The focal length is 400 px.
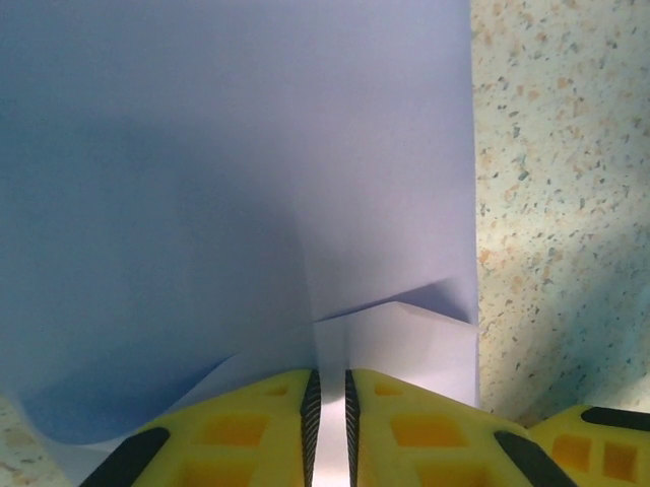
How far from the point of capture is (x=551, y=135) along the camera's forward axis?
0.099m

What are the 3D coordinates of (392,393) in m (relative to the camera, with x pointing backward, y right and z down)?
(-0.076, 0.013, 0.029)

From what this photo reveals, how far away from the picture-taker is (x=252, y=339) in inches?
3.25

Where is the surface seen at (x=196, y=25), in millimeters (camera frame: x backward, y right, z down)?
(-61, -20, -34)

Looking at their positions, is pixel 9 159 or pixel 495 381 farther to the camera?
pixel 495 381

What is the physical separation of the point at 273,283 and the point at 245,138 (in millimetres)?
29

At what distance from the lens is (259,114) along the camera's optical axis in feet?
0.229

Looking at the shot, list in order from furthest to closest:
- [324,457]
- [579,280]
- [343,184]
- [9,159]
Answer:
[579,280]
[324,457]
[343,184]
[9,159]

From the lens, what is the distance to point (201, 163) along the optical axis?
0.068 m

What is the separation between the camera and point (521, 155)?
0.317ft

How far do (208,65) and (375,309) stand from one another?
0.061 m

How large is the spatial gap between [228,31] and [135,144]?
0.023m

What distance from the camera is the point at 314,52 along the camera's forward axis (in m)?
0.070

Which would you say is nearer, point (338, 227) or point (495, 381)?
point (338, 227)

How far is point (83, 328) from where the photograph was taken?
6.8 cm

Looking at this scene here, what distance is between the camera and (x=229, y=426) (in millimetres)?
70

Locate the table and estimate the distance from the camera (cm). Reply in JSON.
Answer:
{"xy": [559, 203], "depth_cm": 10.7}

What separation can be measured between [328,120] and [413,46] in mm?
23
